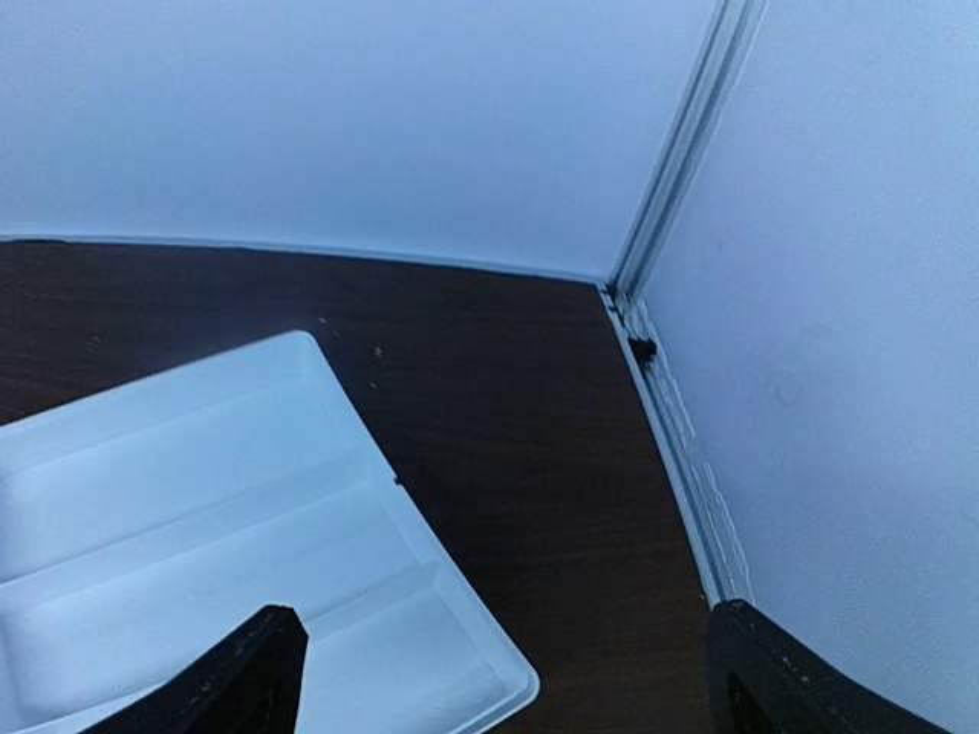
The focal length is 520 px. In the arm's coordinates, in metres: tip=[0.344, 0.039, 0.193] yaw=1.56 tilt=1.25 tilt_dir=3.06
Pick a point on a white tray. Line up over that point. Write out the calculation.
White tray: at (208, 490)
Spot straight below the gripper: below the image
Gap right in the image ≈ -0.149 m
Gap up in the image ≈ 0.122 m
Image right, in the arm's axes = (cos(yaw), sin(yaw)) = (cos(1.56), sin(1.56)) = (0.011, 1.000)
Image up, in the arm's axes = (-sin(yaw), cos(yaw)) = (-1.000, 0.011)
Move = gap right · image right + gap up · image up = -0.149 · (0.011, 1.000) + 0.122 · (-1.000, 0.011) = (-0.124, -0.148) m
Target = tip + move = (0.344, 0.039) + (-0.124, -0.148) = (0.220, -0.109) m
Length of the move = √((-0.124)² + (-0.148)²) = 0.193 m
Lined up before the move (within 0.02 m)? 0.193 ≥ 0.02, so no
